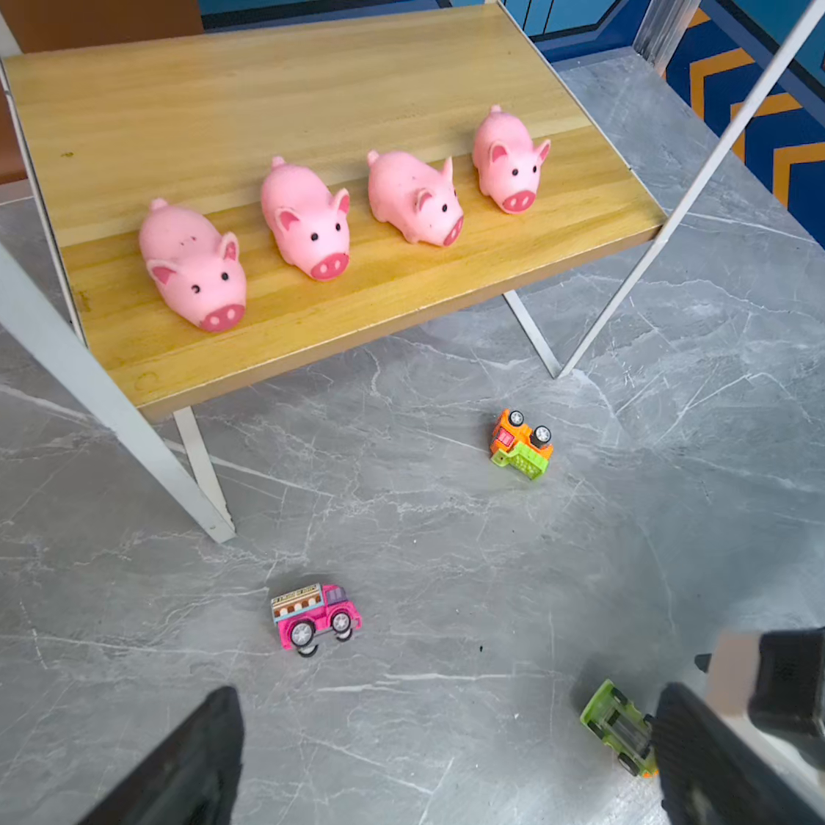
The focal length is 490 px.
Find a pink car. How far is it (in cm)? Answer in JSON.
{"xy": [311, 610], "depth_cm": 29.3}
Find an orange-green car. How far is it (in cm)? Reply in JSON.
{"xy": [522, 448], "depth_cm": 36.2}
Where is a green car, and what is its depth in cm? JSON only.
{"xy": [614, 720], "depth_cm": 30.1}
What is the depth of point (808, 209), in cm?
62.7
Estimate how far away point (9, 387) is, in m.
0.336
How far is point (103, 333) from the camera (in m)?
0.192
